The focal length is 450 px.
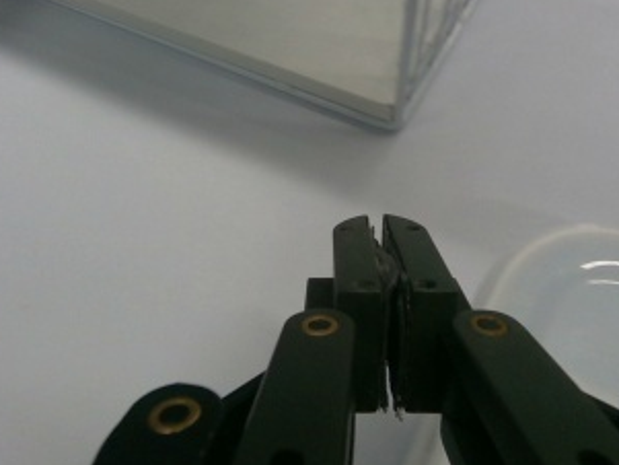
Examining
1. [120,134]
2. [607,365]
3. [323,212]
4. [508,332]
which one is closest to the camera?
[508,332]

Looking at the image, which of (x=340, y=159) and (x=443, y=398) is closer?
(x=443, y=398)

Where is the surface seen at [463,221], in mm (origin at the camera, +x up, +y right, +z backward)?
(5, 62, -177)

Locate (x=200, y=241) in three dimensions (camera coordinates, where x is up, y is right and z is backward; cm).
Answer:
(-0.4, -4.4, -18.5)

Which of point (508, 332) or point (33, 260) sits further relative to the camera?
point (33, 260)

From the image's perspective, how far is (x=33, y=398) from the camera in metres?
0.164

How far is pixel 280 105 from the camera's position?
21.3cm

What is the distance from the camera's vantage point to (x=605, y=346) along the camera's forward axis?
0.149 meters

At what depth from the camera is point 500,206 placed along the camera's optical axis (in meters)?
0.178

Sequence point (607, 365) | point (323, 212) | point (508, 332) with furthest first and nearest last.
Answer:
point (323, 212), point (607, 365), point (508, 332)

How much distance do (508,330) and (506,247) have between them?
110 mm

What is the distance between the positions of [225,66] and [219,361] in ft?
0.468

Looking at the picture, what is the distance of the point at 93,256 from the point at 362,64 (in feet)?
0.464

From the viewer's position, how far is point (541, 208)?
0.176 metres

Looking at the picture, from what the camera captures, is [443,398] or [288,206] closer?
[443,398]

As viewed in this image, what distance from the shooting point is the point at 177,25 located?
0.223 m

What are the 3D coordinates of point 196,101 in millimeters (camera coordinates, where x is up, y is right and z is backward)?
(63, -54, -220)

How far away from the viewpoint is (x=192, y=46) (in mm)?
225

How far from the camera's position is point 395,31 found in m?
0.209

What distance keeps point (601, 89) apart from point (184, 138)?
0.647ft

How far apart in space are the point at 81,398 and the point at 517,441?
0.156m

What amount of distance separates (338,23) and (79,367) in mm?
185

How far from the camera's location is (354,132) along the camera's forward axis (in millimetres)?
202
